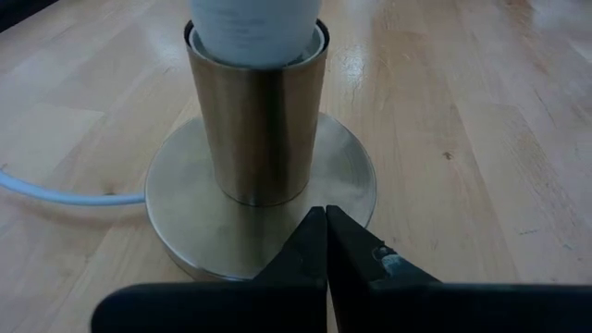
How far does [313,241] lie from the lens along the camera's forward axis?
7.7 centimetres

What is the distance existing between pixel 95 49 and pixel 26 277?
0.570 ft

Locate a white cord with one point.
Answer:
(57,195)

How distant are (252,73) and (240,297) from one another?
0.189 ft

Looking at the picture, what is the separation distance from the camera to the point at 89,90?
186mm

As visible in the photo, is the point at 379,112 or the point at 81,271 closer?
the point at 81,271

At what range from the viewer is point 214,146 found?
0.358ft

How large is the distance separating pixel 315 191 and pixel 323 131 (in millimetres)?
39

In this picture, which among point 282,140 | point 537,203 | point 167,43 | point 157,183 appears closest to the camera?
point 282,140

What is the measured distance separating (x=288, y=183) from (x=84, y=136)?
0.120m

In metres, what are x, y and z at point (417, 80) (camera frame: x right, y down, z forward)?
(0.087, -0.064, 0.217)

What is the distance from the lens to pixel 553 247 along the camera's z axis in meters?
0.134

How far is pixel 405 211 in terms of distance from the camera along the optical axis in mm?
142

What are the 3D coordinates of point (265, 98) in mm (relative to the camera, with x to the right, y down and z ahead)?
(-9, -20, 84)

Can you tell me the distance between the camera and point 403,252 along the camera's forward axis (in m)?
0.127

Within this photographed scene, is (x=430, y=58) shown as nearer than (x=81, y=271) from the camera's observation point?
No

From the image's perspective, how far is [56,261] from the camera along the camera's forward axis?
0.378 ft

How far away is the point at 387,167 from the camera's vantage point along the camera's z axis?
15.9 cm
